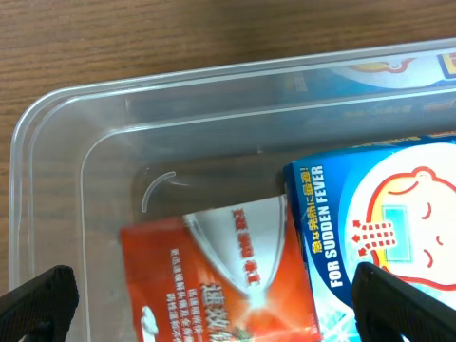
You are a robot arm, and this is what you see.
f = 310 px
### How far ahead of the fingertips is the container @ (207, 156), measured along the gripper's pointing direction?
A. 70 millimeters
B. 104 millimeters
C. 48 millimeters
B

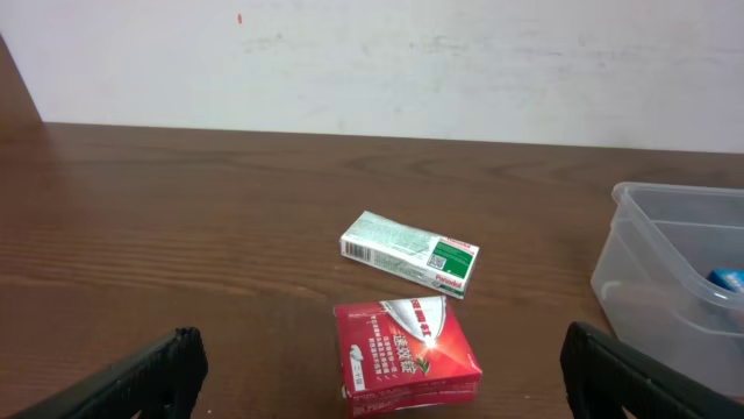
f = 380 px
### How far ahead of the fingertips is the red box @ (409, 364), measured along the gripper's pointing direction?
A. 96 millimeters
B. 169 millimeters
A

